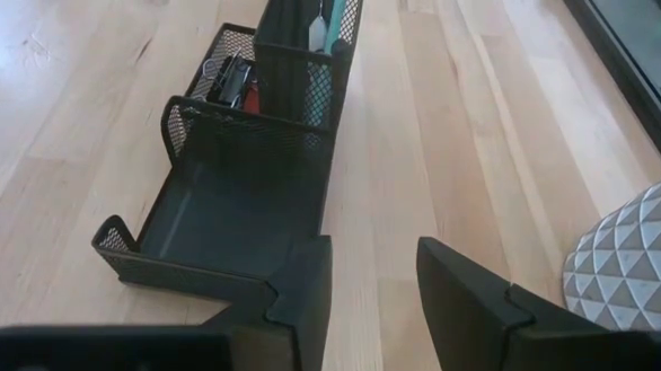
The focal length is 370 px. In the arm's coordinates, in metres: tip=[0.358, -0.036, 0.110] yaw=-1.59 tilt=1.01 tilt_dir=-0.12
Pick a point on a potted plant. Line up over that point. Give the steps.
Potted plant: at (645, 259)
Going straight down, the gripper lands at: (326, 359)
Offset right in the image: about 0.158 m
Offset up in the image: about 0.038 m
Image right, in the arm's axes = (cos(yaw), sin(yaw)) = (cos(-1.59), sin(-1.59)) = (-0.019, -1.000)
Image up, in the arm's axes = (-sin(yaw), cos(yaw)) = (1.000, -0.019)
Move = offset right * image right + offset up * image up = 0.158 * (-0.019, -1.000) + 0.038 * (1.000, -0.019) = (0.035, -0.159) m
New position = tip + move = (0.358, -0.036) + (0.035, -0.159) = (0.393, -0.195) m
Distance to move = sqrt(0.035^2 + (-0.159)^2) = 0.163 m
Lined up before moving (within 0.02 m)? 0.163 >= 0.02, so no
